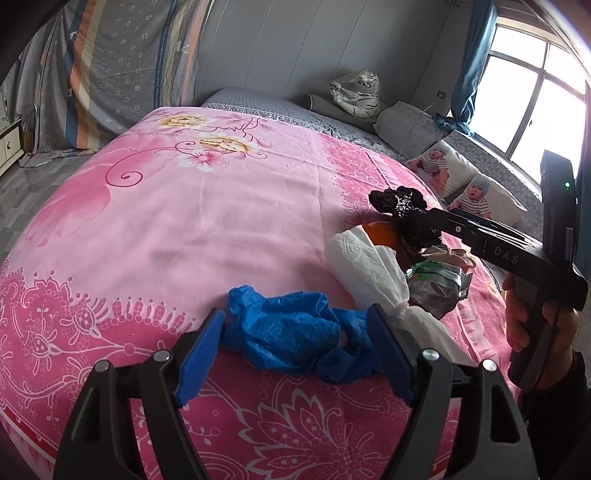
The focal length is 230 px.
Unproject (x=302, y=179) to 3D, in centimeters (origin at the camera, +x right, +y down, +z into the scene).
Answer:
(0.9, -9.9, 30.1)

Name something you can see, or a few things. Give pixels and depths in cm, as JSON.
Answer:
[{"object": "shiny foil snack wrapper", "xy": [436, 292], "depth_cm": 18.6}, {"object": "crumpled blue glove", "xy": [296, 340], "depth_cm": 11.1}, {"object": "twisted white paper towel", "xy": [369, 273], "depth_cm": 16.3}, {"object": "pink flowered sheet", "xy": [185, 229], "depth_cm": 17.7}]

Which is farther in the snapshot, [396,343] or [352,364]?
[352,364]

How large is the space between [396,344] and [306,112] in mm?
1839

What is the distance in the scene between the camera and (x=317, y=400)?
0.11m

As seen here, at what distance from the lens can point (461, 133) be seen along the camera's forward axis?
119.7 centimetres

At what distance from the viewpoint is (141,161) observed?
0.735 feet

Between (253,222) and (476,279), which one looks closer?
(253,222)

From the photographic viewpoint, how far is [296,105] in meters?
1.72

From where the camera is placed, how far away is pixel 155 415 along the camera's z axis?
42 mm

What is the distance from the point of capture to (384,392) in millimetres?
125

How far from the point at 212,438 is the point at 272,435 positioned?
0.03 meters

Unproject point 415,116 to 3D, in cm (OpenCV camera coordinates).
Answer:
(106.9, -120.3, 155.9)

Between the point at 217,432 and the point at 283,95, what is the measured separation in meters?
2.35

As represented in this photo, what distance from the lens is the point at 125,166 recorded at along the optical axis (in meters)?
0.21

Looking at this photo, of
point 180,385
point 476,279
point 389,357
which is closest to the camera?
point 180,385

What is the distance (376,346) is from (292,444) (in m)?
0.07

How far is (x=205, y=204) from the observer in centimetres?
20.8
